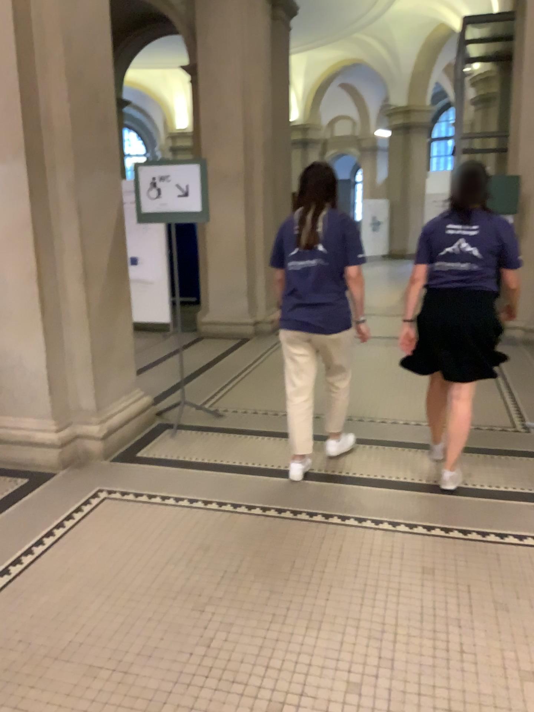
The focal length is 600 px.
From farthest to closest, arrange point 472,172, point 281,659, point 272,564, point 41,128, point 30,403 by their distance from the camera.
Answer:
1. point 30,403
2. point 41,128
3. point 472,172
4. point 272,564
5. point 281,659

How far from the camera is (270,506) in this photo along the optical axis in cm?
306

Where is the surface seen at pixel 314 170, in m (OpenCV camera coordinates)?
(0.26, -0.96, 3.23)

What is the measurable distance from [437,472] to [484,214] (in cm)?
144

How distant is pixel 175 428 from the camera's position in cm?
417

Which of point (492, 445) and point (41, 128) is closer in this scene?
point (41, 128)

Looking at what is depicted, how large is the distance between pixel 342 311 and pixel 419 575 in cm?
134

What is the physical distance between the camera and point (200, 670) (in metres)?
1.95

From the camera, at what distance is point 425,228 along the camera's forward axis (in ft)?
10.3

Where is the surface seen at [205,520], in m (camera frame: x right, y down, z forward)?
(-0.29, 0.84, 2.93)

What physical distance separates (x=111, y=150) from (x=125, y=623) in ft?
9.34

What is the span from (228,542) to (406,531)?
0.83 metres

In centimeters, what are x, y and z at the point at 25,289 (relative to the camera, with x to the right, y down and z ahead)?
(-140, -34, 347)

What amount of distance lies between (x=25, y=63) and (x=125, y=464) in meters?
2.32

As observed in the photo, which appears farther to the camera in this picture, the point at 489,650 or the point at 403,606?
the point at 403,606

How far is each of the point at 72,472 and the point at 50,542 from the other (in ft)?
2.60

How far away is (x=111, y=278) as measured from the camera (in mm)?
3924

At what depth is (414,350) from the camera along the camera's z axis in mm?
3236

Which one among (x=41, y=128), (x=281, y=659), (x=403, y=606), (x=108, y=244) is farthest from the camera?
(x=108, y=244)

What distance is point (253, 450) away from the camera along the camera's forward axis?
149 inches

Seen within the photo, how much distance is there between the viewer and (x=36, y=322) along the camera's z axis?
352 cm

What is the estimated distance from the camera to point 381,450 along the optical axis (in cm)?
376

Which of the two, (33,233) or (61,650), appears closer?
(61,650)
